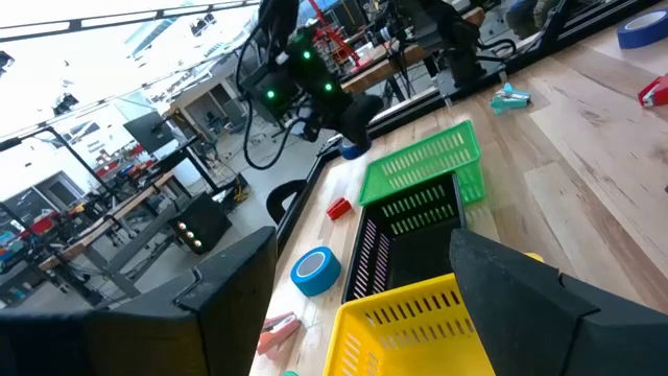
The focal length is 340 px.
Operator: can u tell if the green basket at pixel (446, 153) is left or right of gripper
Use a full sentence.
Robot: Relative to the end effector, the green basket at pixel (446, 153) falls on the right.
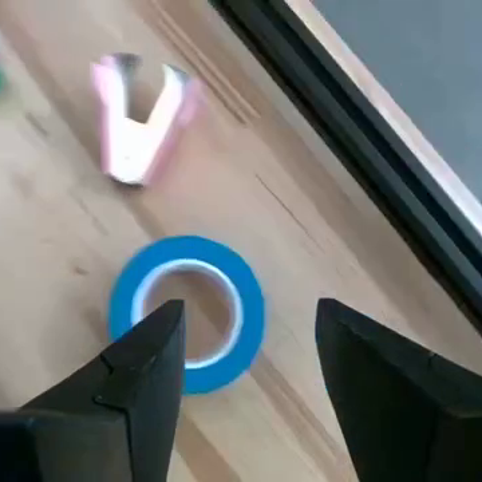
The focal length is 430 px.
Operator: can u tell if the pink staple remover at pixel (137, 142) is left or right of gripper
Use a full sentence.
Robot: Relative to the end effector, the pink staple remover at pixel (137, 142) falls on the left.
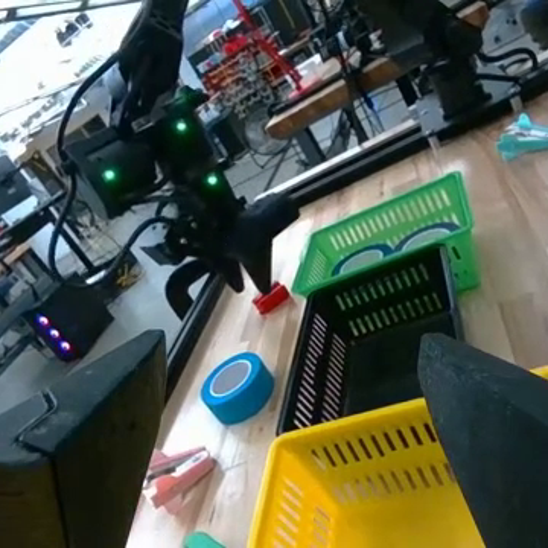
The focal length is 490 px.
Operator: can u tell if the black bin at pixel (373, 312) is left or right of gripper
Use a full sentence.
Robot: Relative to the end effector, the black bin at pixel (373, 312) falls on the right.
